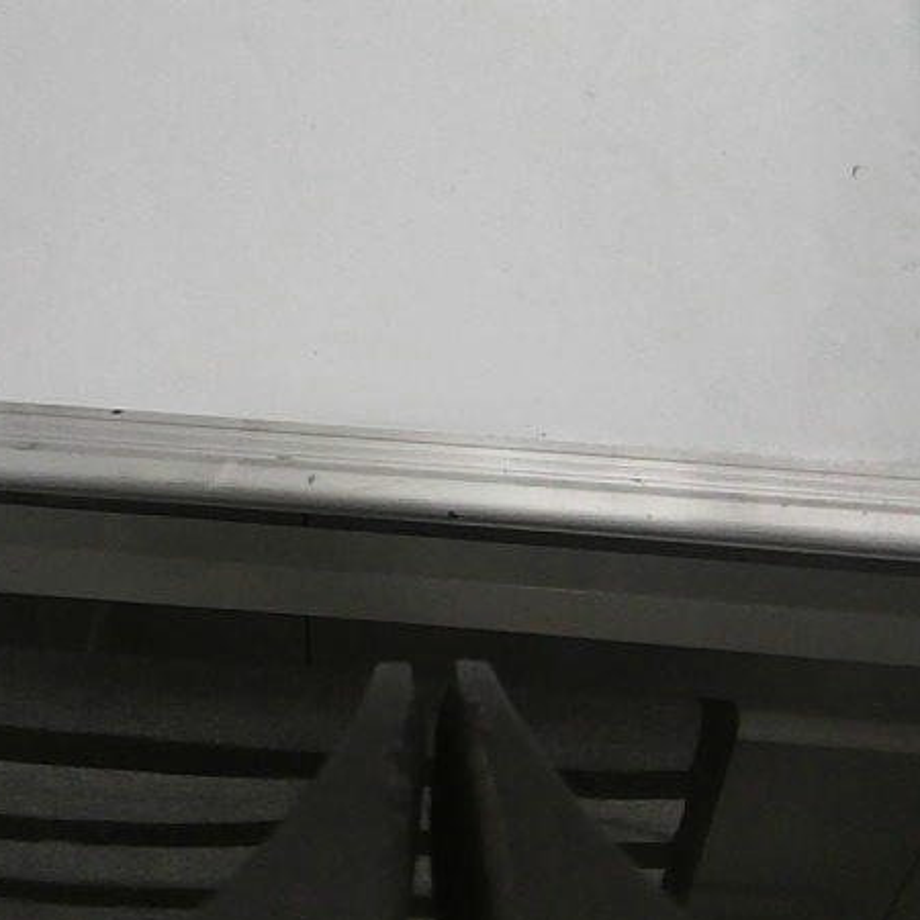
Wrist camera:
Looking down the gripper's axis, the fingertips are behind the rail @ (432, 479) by 12.2 cm.
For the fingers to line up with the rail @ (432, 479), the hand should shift 0.2 cm to the right.
